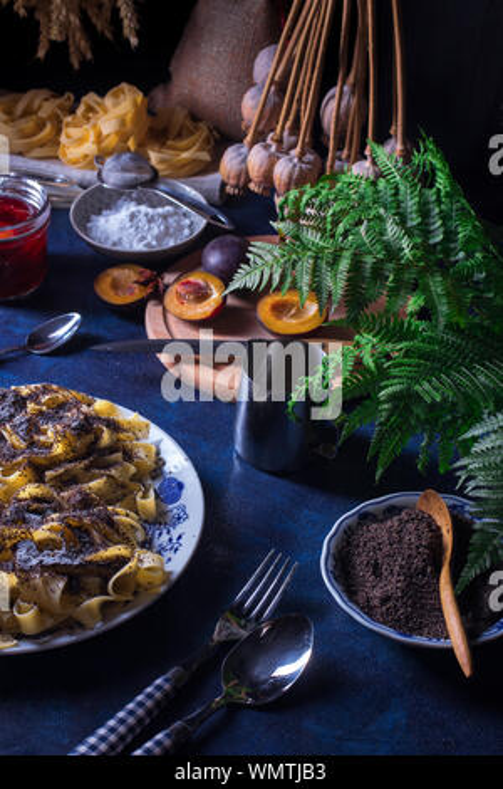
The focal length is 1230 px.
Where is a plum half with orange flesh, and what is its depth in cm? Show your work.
Position in the image: (290, 313)
Edge pixels: (257, 309), (326, 316)
Apparent size = √((326 - 257)² + (316 - 309)²) = 69 px
Actual size ≈ 5.3 cm
Distance = focal length × actual size / apparent size = 1230 × 5.3 / 69 = 94.5 cm
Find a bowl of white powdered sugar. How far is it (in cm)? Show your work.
Position in the image: (136, 222)
Edge pixels: (71, 219), (205, 225)
Apparent size = √((205 - 71)² + (225 - 219)²) = 134 px
Actual size ≈ 11.1 cm
Distance = focal length × actual size / apparent size = 1230 × 11.1 / 134 = 101.9 cm
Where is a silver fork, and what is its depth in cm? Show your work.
Position in the image: (178, 675)
Edge pixels: (69, 754), (295, 563)
Apparent size = √((295 - 69)² + (754 - 563)²) = 296 px
Actual size ≈ 17.5 cm
Distance = focal length × actual size / apparent size = 1230 × 17.5 / 296 = 72.7 cm
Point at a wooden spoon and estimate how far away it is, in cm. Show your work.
Position in the image: (446, 579)
Edge pixels: (431, 491), (465, 675)
Apparent size = √((465 - 431)² + (675 - 491)²) = 187 px
Actual size ≈ 11.3 cm
Distance = focal length × actual size / apparent size = 1230 × 11.3 / 187 = 74.3 cm
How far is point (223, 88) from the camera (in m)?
1.129
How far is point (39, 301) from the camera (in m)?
0.997
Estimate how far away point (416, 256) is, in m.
0.705
